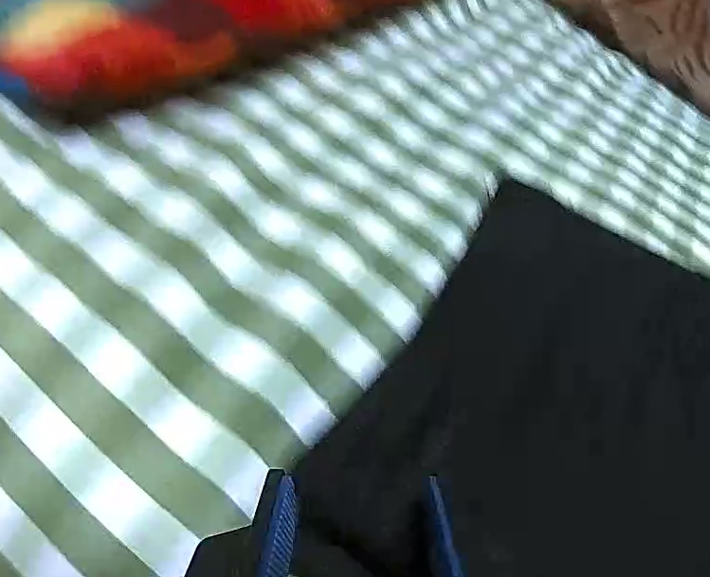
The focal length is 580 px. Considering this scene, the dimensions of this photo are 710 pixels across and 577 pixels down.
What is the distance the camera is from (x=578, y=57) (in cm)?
43.3

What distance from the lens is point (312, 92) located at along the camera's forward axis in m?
0.304

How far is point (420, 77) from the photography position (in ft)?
1.140

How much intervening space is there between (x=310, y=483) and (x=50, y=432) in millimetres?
77

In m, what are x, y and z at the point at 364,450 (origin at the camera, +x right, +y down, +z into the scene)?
(0.003, 0.047, 0.165)

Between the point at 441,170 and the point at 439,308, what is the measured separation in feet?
0.351

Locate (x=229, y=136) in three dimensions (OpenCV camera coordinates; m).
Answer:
(-0.056, -0.069, 0.255)

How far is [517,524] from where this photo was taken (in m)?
0.158

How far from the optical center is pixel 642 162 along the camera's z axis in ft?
1.169

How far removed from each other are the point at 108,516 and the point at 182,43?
0.200m

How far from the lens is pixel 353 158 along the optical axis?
0.907 ft

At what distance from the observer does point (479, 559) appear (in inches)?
3.48

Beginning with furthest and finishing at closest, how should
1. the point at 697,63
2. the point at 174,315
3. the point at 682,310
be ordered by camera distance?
1. the point at 697,63
2. the point at 682,310
3. the point at 174,315

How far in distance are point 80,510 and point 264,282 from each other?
0.322 ft

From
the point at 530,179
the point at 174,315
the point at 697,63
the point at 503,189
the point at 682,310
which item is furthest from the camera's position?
the point at 697,63

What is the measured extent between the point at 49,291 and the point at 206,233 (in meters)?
0.061

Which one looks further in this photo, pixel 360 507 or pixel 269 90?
pixel 269 90

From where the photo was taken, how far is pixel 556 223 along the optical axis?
256mm

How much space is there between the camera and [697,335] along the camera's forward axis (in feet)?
0.725

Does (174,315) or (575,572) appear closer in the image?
(575,572)

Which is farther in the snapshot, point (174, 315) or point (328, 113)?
point (328, 113)

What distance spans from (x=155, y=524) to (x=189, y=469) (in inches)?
0.73

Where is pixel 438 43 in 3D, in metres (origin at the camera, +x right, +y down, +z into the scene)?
(0.058, -0.175, 0.386)
